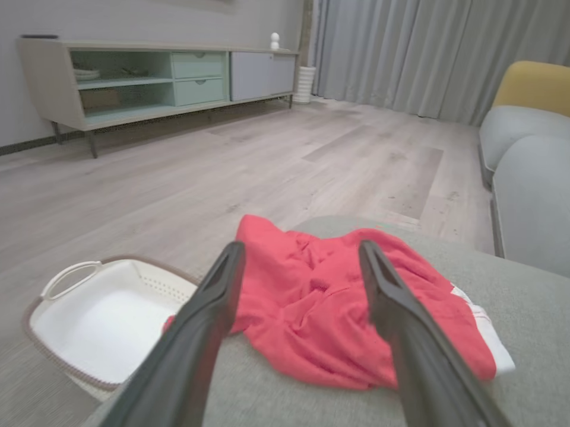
* **nearer to lens (the garment at (x=306, y=308) / the low sideboard at (x=151, y=76)):** The garment.
* **camera depth of point (x=281, y=143):** 2.00m.
* **point (x=494, y=261) distance to camera:** 0.34m.
* **greater camera distance (point (x=479, y=32), point (x=97, y=34)):** Point (x=479, y=32).
* **point-to-point distance the low sideboard at (x=151, y=76)–the garment at (x=306, y=308):** 1.94m.
* **nearer to lens (point (x=255, y=367) / point (x=389, y=52)):** Point (x=255, y=367).
